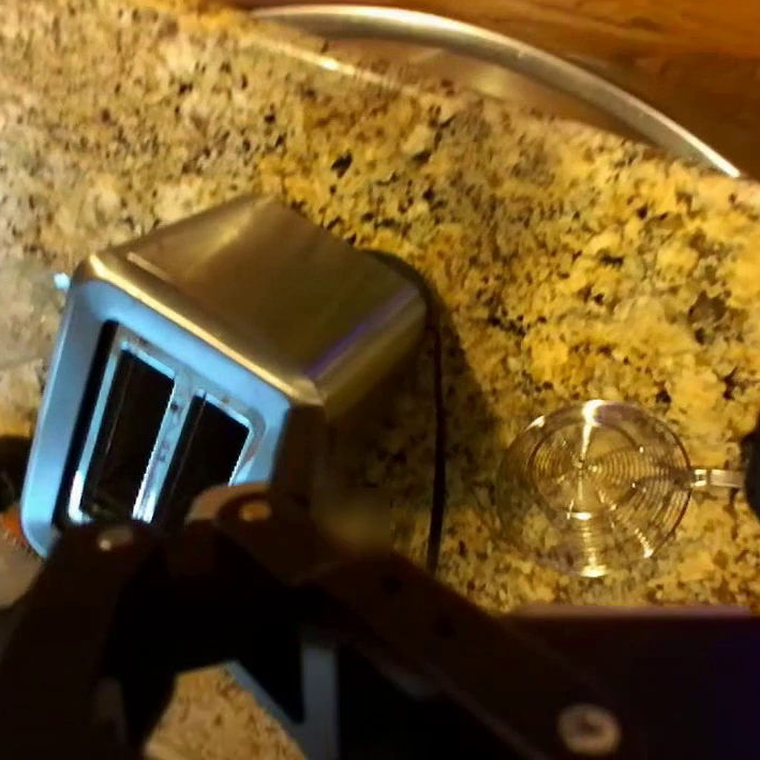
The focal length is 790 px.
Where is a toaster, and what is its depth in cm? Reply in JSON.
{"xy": [240, 332], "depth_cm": 45.7}
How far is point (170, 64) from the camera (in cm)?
60.6
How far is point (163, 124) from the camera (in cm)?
62.8
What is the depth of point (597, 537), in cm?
62.4
